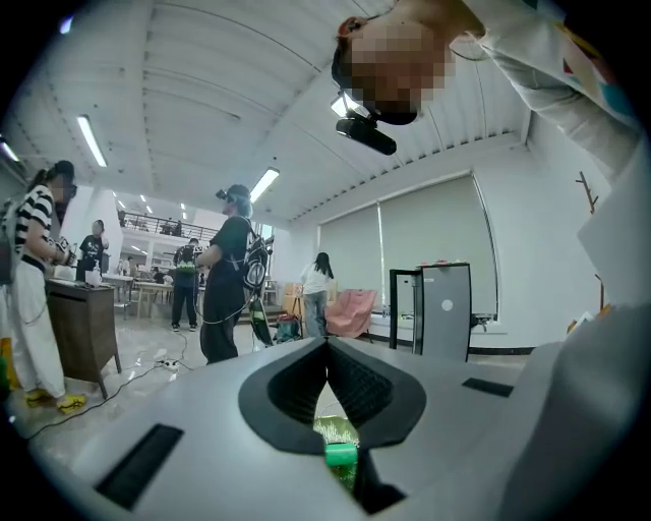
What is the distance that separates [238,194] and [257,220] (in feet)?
10.950

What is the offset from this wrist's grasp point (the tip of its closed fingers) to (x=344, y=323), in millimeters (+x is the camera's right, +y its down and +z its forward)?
(278, 811, 1983)

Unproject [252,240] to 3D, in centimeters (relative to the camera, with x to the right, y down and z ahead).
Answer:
(-50.4, -15.3, 102.5)

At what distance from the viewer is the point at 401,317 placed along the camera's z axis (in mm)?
1324

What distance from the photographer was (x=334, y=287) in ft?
10.452

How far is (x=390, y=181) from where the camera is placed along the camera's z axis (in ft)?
8.194

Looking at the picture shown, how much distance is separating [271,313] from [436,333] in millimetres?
3831

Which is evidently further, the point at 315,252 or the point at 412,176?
the point at 315,252

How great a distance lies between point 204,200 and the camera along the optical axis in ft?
9.994

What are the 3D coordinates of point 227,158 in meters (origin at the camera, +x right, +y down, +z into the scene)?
(-1.622, -1.750, 2.041)

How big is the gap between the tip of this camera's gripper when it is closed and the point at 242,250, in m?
1.006

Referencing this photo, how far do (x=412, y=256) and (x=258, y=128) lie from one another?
310.7cm

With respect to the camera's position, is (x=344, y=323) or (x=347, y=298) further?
(x=347, y=298)

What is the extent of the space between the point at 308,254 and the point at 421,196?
290.5 centimetres

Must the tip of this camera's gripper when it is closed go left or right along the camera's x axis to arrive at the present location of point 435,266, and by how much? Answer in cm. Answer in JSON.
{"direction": "right", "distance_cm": 82.1}

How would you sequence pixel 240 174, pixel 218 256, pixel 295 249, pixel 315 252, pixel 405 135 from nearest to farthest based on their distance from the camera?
1. pixel 218 256
2. pixel 405 135
3. pixel 240 174
4. pixel 315 252
5. pixel 295 249

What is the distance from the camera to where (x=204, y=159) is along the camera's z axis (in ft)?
6.383

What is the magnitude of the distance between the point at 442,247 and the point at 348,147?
2.165 metres

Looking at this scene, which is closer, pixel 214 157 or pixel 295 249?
pixel 214 157

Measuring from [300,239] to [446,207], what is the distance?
3538mm

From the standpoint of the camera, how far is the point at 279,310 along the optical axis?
4.185 metres

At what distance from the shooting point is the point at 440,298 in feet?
3.142

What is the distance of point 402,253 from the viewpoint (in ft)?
8.580

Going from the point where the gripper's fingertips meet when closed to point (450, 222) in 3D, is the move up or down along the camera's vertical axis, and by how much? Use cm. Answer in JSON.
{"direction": "up", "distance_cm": 69.6}

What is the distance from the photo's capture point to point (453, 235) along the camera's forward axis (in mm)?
2002

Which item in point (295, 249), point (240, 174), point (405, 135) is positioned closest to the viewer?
point (405, 135)

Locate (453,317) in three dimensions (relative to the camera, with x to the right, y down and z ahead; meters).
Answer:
(0.942, 0.407, 0.895)
